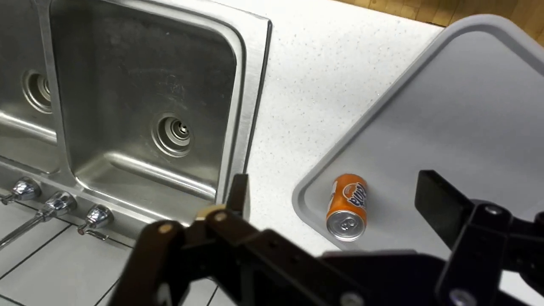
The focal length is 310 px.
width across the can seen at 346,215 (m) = 0.054
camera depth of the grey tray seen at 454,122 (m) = 0.448
